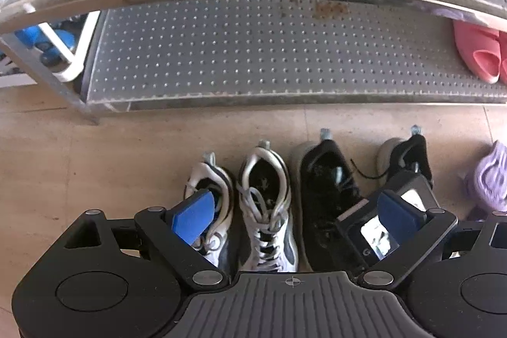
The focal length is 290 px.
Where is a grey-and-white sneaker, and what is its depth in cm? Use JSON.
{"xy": [265, 178], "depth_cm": 39.6}
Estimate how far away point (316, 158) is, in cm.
41.1
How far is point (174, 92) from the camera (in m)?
0.431
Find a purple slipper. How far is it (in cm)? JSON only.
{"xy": [495, 184], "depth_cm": 43.3}
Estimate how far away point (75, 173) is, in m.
0.408
